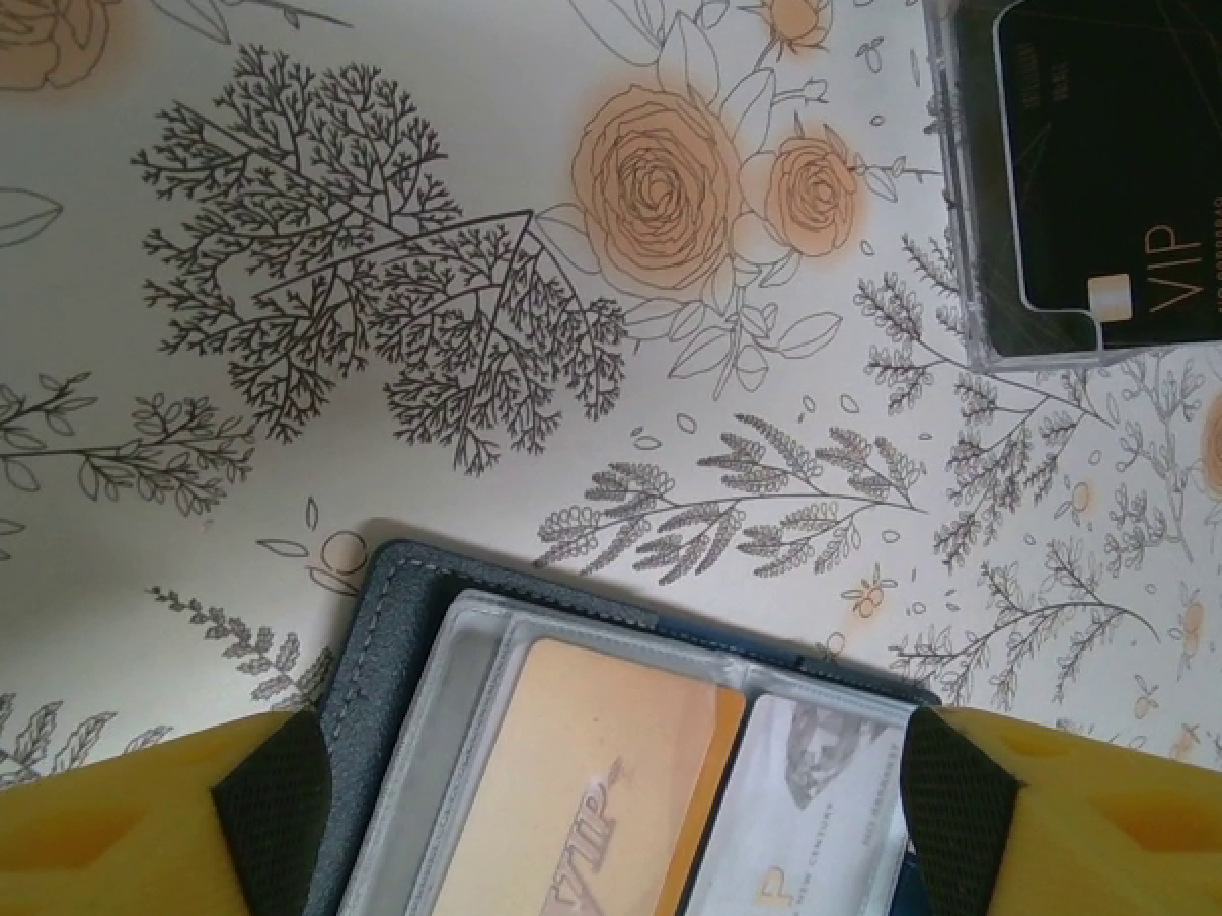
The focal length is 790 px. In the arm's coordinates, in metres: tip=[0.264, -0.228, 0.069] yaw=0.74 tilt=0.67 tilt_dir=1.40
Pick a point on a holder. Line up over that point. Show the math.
Holder: pixel (379, 639)
Spot straight below the gripper: (470, 650)
Gap right in the image: about -0.014 m
Gap up in the image: about 0.004 m
Image right, in the arm's axes = (cos(yaw), sin(yaw)) = (cos(0.74), sin(0.74)) = (0.738, 0.674)
Image up, in the arm's axes = (-sin(yaw), cos(yaw)) = (-0.674, 0.738)
Move = gap right * image right + gap up * image up = -0.014 * (0.738, 0.674) + 0.004 * (-0.674, 0.738) = (-0.013, -0.006) m
New position = tip + move = (0.264, -0.228) + (-0.013, -0.006) = (0.251, -0.234) m
Distance to move = sqrt((-0.013)^2 + (-0.006)^2) = 0.014 m
Lined up to begin with (within 0.02 m)? 0.014 < 0.02, so yes
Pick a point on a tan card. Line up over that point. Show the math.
Tan card: pixel (592, 801)
Spot straight below the gripper: (470, 650)
Gap right in the image: about 0.023 m
Gap up in the image: about -0.032 m
Image right, in the arm's axes = (cos(yaw), sin(yaw)) = (cos(0.74), sin(0.74)) = (0.738, 0.674)
Image up, in the arm's axes = (-sin(yaw), cos(yaw)) = (-0.674, 0.738)
Move = gap right * image right + gap up * image up = 0.023 * (0.738, 0.674) + (-0.032) * (-0.674, 0.738) = (0.039, -0.008) m
New position = tip + move = (0.264, -0.228) + (0.039, -0.008) = (0.303, -0.236) m
Distance to move = sqrt(0.039^2 + (-0.008)^2) = 0.040 m
Lined up to begin with (within 0.02 m)? 0.040 >= 0.02, so no
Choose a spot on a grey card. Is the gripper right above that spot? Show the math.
Grey card: pixel (803, 821)
Spot straight below the gripper: (470, 650)
Gap right in the image: about 0.077 m
Gap up in the image: about -0.053 m
Image right, in the arm's axes = (cos(yaw), sin(yaw)) = (cos(0.74), sin(0.74)) = (0.738, 0.674)
Image up, in the arm's axes = (-sin(yaw), cos(yaw)) = (-0.674, 0.738)
Move = gap right * image right + gap up * image up = 0.077 * (0.738, 0.674) + (-0.053) * (-0.674, 0.738) = (0.093, 0.013) m
New position = tip + move = (0.264, -0.228) + (0.093, 0.013) = (0.357, -0.215) m
Distance to move = sqrt(0.093^2 + 0.013^2) = 0.094 m
Lined up (within 0.02 m)? 0.094 >= 0.02, so no
